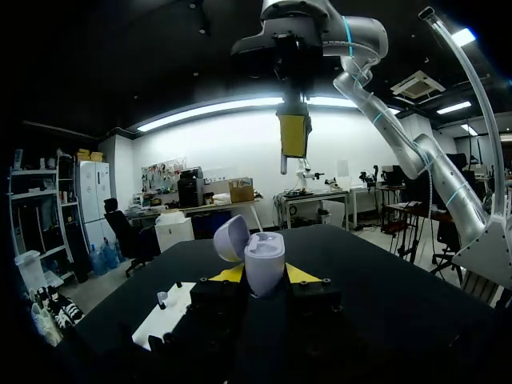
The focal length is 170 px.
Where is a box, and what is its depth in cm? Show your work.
Location: (241, 187)
Endpoints: (239, 179), (242, 201)
Apparent size = √((242 - 239)² + (201 - 179)²) = 22 px
Real size ≈ 33.1 cm
Depth = focal length × real size / apparent size = 170 × 33.1 / 22 = 255.8 cm
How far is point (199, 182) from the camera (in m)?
2.655
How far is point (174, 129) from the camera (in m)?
2.985
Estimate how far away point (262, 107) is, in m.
2.992
